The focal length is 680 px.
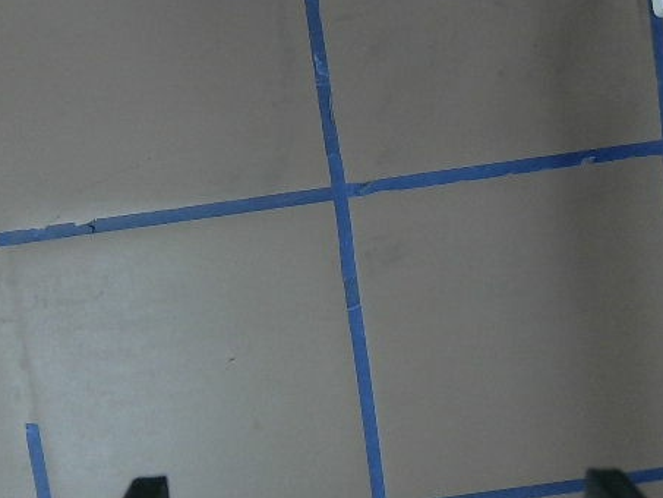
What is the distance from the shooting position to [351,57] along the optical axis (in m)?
0.476

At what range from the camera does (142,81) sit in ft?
1.560

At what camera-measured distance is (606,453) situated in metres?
0.507

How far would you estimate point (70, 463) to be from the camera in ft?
1.651

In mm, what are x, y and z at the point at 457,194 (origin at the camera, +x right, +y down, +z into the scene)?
(90, -40, 486)

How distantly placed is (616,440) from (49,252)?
43.9 centimetres

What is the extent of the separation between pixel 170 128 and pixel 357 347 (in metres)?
0.208

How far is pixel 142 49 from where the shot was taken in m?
0.473

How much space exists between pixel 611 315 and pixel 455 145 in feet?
0.554

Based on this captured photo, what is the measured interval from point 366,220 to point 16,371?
279 millimetres

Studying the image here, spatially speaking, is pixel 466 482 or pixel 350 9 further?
pixel 466 482

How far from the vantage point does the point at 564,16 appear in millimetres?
474

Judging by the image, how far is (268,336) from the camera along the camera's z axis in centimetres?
49.5

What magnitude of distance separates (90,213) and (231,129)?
0.389ft

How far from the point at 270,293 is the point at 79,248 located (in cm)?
14.1

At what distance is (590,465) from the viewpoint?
50.8 cm

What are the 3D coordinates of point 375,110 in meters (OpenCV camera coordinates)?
(0.031, -0.098, 0.480)

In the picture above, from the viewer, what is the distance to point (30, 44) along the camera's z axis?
0.472 m

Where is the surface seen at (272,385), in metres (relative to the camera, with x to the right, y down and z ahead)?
(-0.043, 0.101, 0.499)
